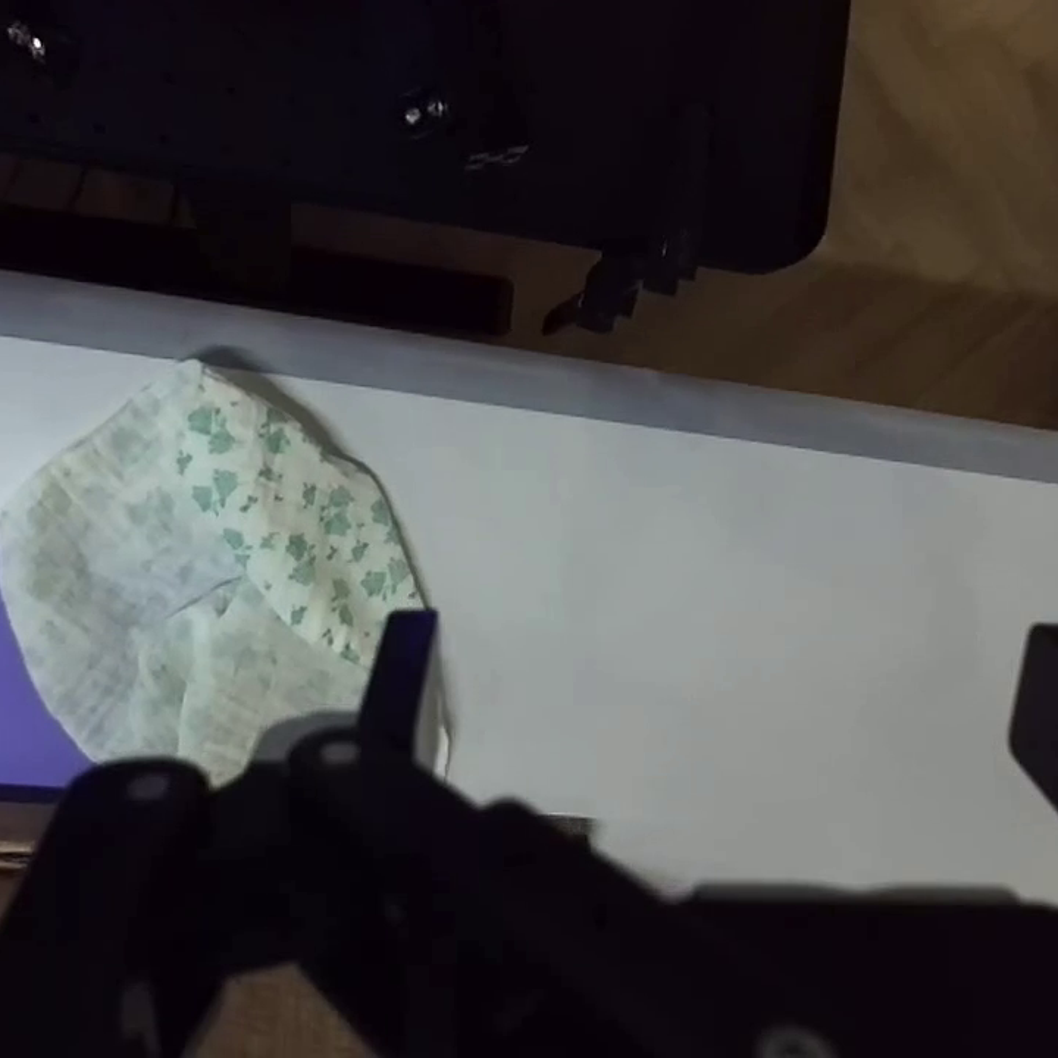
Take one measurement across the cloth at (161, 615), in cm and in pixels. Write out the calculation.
True span ≈ 20.0 cm
Edges: (46, 703), (358, 466)
Span in the image = √((358 − 46)² + (703 − 466)²) = 392 px
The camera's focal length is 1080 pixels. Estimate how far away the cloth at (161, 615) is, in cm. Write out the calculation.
Distance = focal length × true span ÷ span in the image = 1080 × 20.0 ÷ 392 = 55.1 cm
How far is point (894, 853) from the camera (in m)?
0.679
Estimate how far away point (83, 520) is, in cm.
55.2
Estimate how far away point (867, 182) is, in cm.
138.6
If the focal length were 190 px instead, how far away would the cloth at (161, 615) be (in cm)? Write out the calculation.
Distance = focal length × true span ÷ span in the image = 190 × 20.0 ÷ 392 = 9.7 cm
